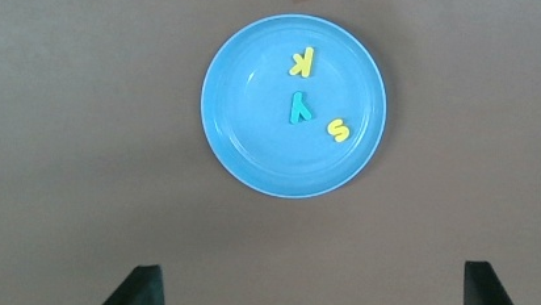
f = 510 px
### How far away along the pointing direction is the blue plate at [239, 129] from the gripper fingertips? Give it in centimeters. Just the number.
39.8

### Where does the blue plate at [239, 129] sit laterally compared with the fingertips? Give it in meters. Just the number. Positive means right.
-0.110

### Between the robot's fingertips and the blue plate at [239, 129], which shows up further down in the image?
the robot's fingertips

